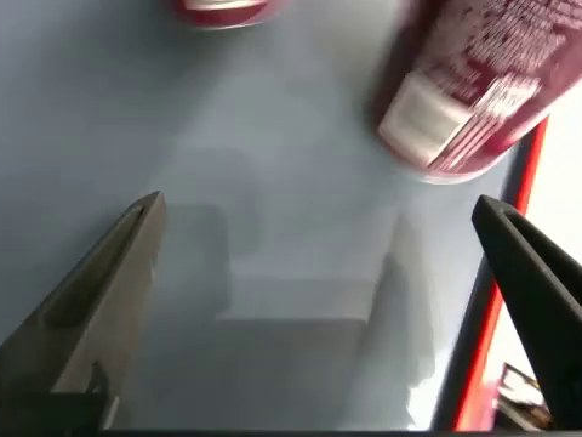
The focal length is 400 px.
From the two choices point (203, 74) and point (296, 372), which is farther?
point (203, 74)

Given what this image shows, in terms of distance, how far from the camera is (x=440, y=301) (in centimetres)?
15.0

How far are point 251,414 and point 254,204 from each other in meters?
0.077

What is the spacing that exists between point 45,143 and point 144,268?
3.96 inches

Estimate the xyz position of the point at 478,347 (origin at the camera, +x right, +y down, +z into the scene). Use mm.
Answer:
(70, 48, 147)

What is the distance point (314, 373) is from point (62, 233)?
0.110 m

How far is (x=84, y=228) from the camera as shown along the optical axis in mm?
155

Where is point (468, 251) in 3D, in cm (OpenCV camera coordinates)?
(7.0, 1.3, 15.6)

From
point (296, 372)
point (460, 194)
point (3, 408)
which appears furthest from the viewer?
point (460, 194)

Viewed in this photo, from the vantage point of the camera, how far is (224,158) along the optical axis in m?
0.167

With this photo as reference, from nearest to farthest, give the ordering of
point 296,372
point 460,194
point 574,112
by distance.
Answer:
point 296,372 < point 460,194 < point 574,112

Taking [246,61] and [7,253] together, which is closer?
[7,253]

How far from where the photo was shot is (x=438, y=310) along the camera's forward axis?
0.149m

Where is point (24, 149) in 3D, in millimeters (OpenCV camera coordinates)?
(-111, -29, 165)

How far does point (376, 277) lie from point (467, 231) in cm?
4.3

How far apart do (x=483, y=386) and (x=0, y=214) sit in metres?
0.194

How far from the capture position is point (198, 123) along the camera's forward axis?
0.565 feet

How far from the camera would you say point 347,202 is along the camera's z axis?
16.1cm

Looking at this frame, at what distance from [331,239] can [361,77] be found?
0.080m

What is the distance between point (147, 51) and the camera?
18.4cm

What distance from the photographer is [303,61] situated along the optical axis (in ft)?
0.607

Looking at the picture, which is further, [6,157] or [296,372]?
[6,157]

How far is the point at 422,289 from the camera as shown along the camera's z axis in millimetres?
150
